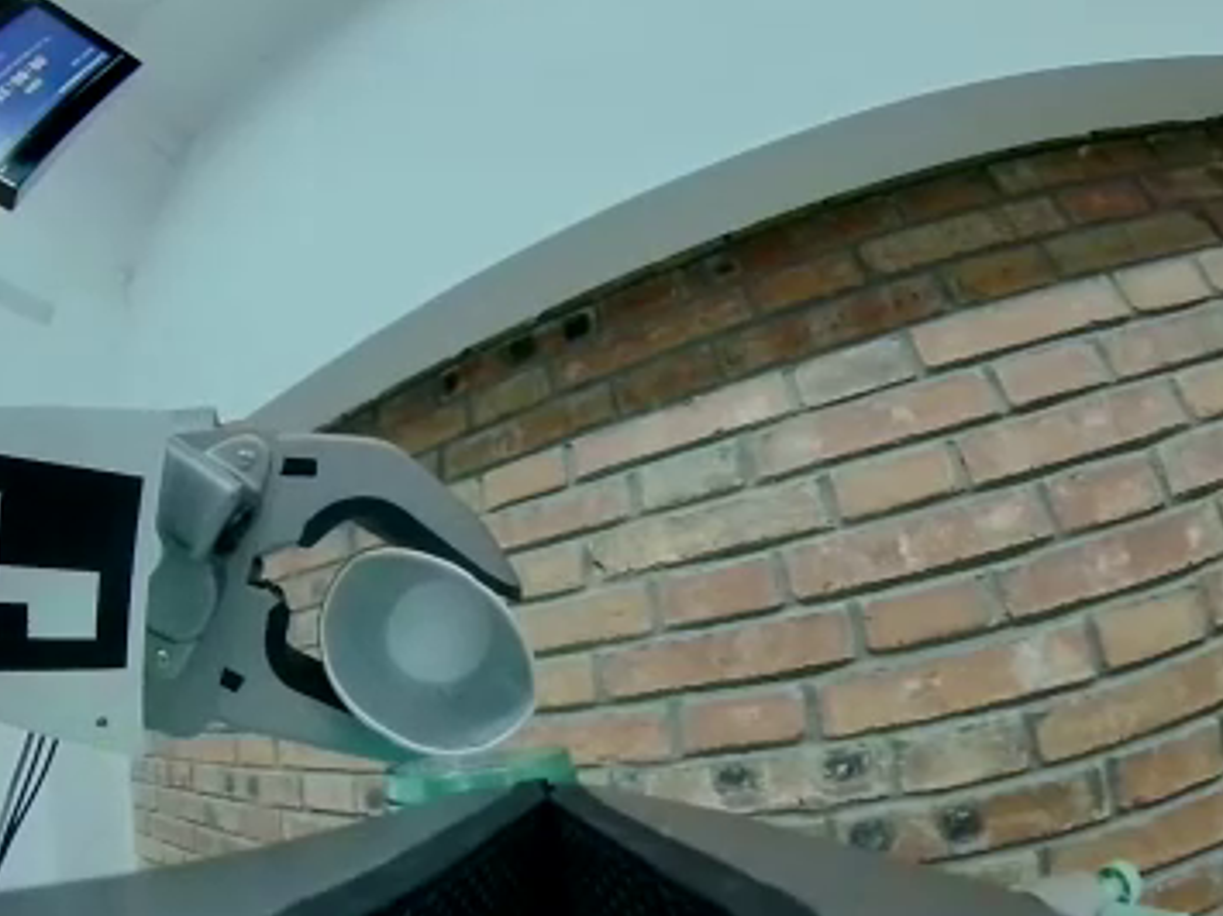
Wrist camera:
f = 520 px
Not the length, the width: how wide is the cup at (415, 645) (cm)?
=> 8.5
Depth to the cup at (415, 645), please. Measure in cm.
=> 19.3
